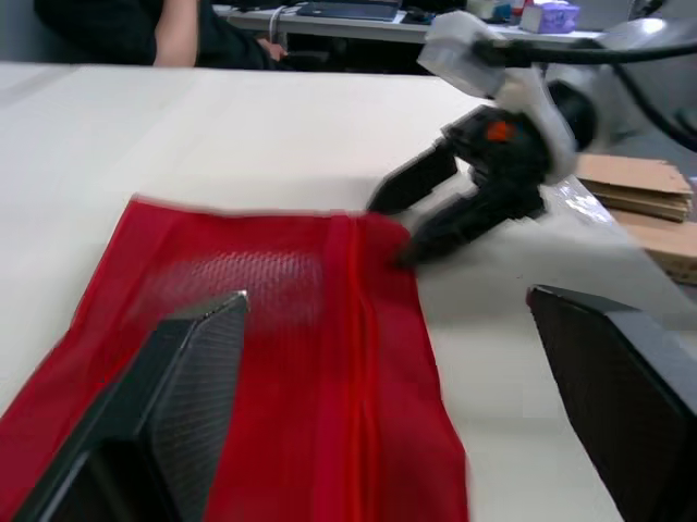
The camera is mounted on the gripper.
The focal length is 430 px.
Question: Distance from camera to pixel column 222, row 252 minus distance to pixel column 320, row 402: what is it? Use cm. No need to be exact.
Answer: 7 centimetres more distance.

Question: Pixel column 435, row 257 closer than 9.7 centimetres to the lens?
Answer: nope

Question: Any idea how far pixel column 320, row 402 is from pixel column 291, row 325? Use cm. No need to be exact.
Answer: I get 4 centimetres.

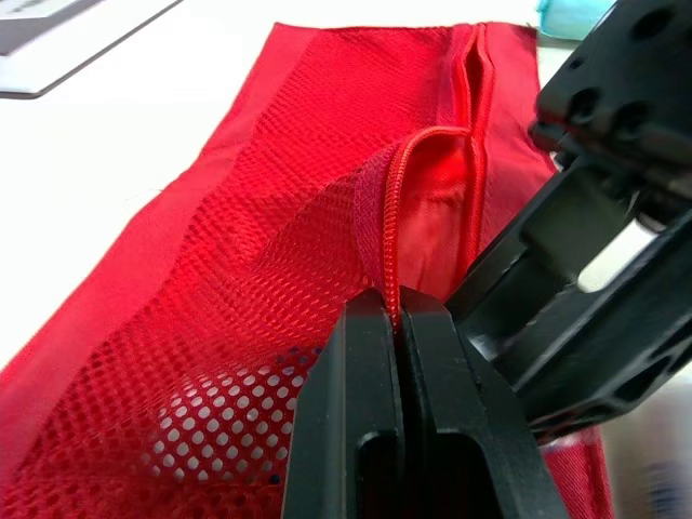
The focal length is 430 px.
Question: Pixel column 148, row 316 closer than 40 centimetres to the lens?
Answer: yep

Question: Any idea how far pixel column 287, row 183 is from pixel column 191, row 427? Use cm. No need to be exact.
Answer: I get 12 centimetres.

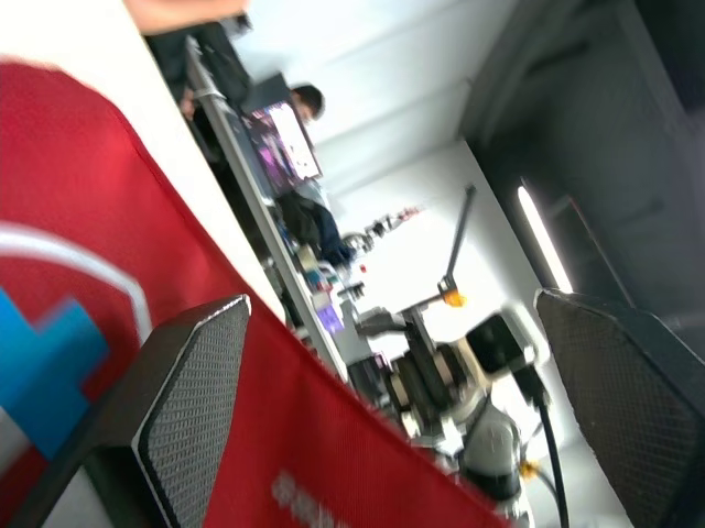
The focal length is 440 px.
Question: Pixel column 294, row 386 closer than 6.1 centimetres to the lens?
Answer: nope

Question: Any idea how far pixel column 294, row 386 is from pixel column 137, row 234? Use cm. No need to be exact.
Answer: I get 6 centimetres.

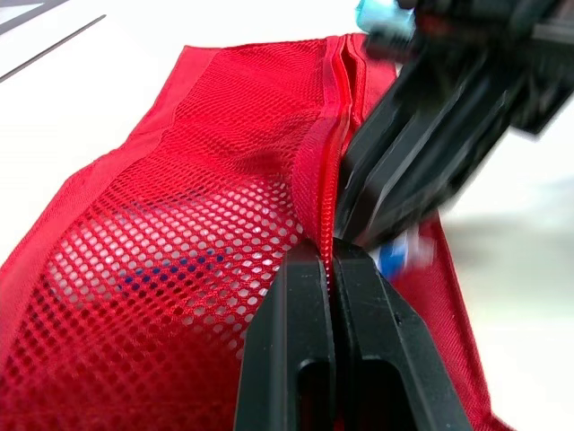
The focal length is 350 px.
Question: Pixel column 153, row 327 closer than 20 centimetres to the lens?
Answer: yep

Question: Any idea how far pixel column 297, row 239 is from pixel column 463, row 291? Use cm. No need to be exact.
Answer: I get 7 centimetres.

